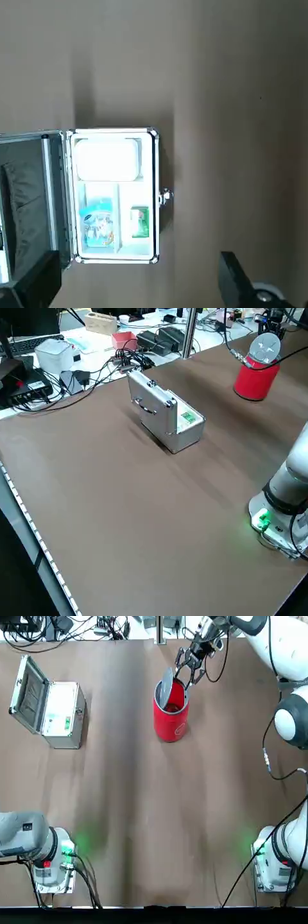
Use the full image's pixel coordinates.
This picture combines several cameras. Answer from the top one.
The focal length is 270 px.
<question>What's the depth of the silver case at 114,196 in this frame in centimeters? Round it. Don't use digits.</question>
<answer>Fifty-two centimetres.</answer>
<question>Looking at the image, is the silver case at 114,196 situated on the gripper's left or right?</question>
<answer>Left.</answer>
